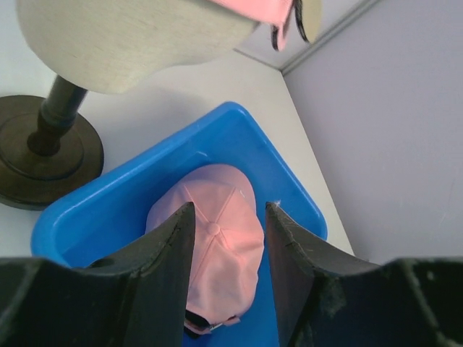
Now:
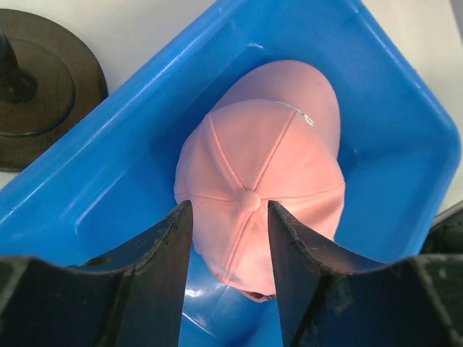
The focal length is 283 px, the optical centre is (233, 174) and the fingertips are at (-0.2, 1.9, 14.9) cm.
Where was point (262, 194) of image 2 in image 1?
[220, 225]
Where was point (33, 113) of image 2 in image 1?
[51, 166]
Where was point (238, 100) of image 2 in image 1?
[197, 179]
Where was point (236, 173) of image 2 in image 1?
[204, 213]
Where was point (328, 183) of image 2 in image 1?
[255, 228]
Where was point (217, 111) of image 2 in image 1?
[187, 181]
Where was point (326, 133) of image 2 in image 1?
[250, 204]
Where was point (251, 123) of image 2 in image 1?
[211, 189]
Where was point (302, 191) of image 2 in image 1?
[241, 229]
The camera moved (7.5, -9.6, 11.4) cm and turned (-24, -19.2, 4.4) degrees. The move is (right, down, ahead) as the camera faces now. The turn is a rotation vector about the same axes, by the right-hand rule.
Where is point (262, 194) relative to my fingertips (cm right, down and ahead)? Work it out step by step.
Same point in image 1: (220, 225)
Lens distortion: small
With the camera's turn undone = (220, 225) rotated by (24, 19.2, -4.4) degrees = (319, 100)
Parallax in y = 100 - 194 = -94 px
Pixels from centre = 100 - 174 = -74 px
Depth = (focal length * move down - pixels from centre * move ahead) / parallax = (283 * (-9.6) - (-74) * 11.4) / (-94) = (-2716.8 - (-843.6)) / (-94) = -1873.2 / (-94) = 19.9 cm
Right of the camera = (x - centre x) * depth / focal length = (262 - 233) * 19.9 / 283 = 2.0 cm
Down from the camera = (y - centre y) * depth / focal length = (194 - 174) * 19.9 / 283 = 1.4 cm
Offset = (right, down, depth) - fingertips = (2.0, 1.4, 19.9) - (-0.2, 1.9, 14.9) = (2.2, -0.5, 5.0) cm
Would the fingertips close on that exact spot? no
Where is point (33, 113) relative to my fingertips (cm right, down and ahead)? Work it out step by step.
Same point in image 1: (51, 166)
Lens distortion: small
With the camera's turn undone = (51, 166) rotated by (24, 19.2, -4.4) degrees = (151, 59)
Parallax in x = 151 - 33 = 118 px
Pixels from centre = 151 - 233 = -82 px
Depth = (focal length * move right - pixels from centre * move ahead) / parallax = (283 * 7.5 - (-82) * 11.4) / 118 = (2122.5 - (-934.8)) / 118 = 3057.3 / 118 = 25.9 cm
Right of the camera: about -18.6 cm
Down from the camera: about -5.6 cm
Offset = (right, down, depth) - fingertips = (-18.6, -5.6, 25.9) - (-0.2, 1.9, 14.9) = (-18.4, -7.5, 11.0) cm
Would the fingertips close on that exact spot? no
